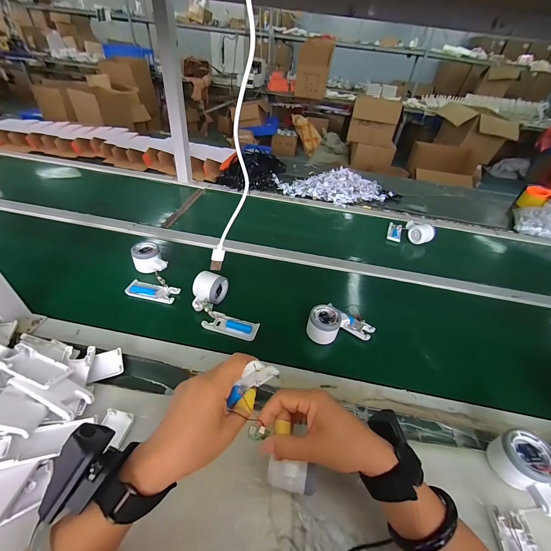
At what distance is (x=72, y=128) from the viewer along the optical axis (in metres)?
1.212

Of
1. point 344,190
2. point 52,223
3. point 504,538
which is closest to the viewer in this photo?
point 504,538

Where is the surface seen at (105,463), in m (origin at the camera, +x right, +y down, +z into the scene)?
(-0.141, 0.156, 0.222)

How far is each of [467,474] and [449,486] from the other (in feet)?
0.101

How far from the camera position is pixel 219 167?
40.81 inches

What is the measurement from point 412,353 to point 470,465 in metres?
0.193

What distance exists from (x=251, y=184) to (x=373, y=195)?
0.477 m

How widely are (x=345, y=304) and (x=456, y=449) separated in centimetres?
30.7

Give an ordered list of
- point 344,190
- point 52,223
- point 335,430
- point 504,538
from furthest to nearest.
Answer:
point 344,190, point 52,223, point 504,538, point 335,430

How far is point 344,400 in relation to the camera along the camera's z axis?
0.431 metres

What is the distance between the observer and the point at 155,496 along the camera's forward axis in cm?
23.7

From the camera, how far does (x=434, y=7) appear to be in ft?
2.061

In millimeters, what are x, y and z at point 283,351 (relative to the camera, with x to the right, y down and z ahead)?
(17, 160, 562)

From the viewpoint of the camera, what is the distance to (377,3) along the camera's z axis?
23.91 inches

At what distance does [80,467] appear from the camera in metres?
0.210

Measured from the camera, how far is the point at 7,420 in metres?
0.319

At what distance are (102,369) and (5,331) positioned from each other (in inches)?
7.19

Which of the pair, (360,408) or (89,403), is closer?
(89,403)

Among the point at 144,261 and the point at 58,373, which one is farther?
the point at 144,261

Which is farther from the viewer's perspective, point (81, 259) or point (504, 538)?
point (81, 259)

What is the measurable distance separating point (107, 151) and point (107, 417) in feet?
3.555

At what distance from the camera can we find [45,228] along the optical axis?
60.5 cm

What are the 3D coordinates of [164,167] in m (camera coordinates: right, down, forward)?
(-0.446, -0.434, 1.071)
